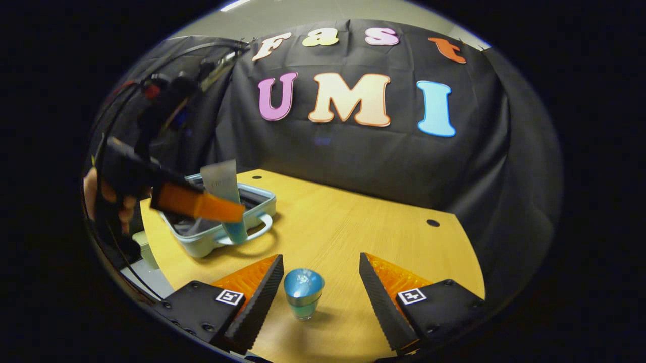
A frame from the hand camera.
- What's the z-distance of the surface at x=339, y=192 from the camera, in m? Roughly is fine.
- 0.73 meters
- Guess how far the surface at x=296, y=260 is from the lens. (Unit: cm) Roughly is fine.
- 31 centimeters
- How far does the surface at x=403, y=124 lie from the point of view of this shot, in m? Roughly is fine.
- 0.58 meters
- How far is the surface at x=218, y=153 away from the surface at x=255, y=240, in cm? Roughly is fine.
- 94 centimeters
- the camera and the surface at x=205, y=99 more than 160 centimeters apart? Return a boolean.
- False
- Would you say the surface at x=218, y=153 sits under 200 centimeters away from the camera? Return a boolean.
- True
